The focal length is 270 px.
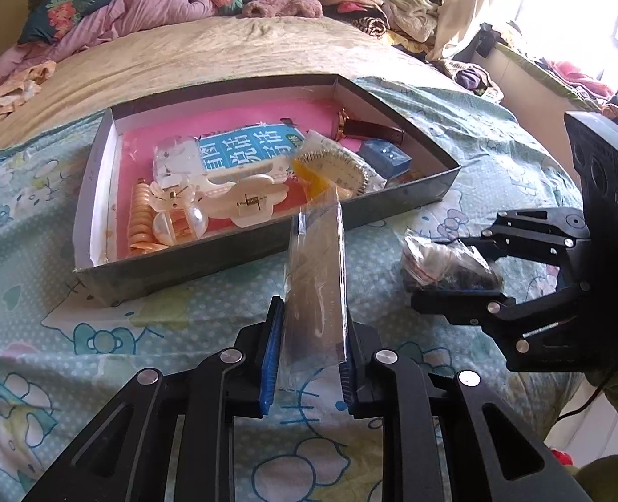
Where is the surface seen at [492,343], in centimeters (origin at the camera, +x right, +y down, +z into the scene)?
(13.5, 7.0, 16.1)

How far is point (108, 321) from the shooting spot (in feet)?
0.409

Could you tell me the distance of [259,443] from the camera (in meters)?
0.109

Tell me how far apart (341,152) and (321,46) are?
0.630 m

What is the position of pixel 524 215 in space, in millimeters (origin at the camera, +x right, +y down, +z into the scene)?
(156, -24, 152)

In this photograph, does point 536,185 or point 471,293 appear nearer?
point 471,293

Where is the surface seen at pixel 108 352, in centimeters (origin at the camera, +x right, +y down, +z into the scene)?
(-11.1, 5.8, 11.5)

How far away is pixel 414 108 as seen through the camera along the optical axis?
0.371 metres

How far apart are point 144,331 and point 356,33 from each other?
3.937 ft

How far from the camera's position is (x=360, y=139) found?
0.862 feet

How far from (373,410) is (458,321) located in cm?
9.2

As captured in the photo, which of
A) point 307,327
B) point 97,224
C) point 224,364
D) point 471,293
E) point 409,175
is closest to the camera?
point 224,364

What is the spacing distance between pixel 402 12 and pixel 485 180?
166.2cm

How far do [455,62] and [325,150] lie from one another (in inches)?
68.60

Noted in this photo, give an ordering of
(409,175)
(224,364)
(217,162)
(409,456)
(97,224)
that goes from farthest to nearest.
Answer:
(409,175) > (217,162) > (97,224) > (224,364) > (409,456)

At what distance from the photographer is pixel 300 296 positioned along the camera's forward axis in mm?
109

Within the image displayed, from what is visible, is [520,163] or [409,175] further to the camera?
[520,163]

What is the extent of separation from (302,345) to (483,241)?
0.135 m

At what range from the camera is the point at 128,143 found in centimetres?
23.0

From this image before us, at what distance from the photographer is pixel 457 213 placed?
9.11 inches

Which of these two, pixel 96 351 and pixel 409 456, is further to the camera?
pixel 96 351

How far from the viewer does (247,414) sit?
0.224ft

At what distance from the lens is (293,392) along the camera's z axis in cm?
12.8
